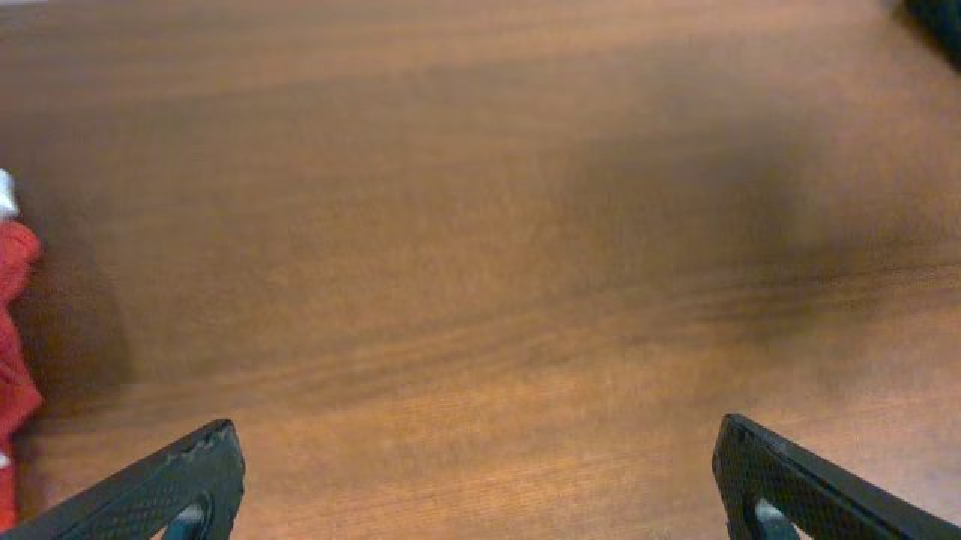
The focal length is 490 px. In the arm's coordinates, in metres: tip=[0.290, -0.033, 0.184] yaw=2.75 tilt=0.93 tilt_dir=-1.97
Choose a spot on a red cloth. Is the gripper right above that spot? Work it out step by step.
Red cloth: pixel (24, 398)
Spot straight below the gripper: (472, 493)
Gap right in the image ≈ -0.260 m
Gap up in the image ≈ 0.046 m
Image right, in the arm's axes = (cos(yaw), sin(yaw)) = (cos(2.75), sin(2.75)) = (-0.924, 0.382)
Image up, in the arm's axes = (-sin(yaw), cos(yaw)) = (-0.382, -0.924)
Move = gap right × image right + gap up × image up = -0.260 × (-0.924, 0.382) + 0.046 × (-0.382, -0.924) = (0.223, -0.142) m
Goal = tip + move = (0.290, -0.033) + (0.223, -0.142) = (0.513, -0.175) m
Length of the move = √(0.223² + (-0.142)²) = 0.264 m
Lined up (within 0.02 m)? 0.264 ≥ 0.02, so no
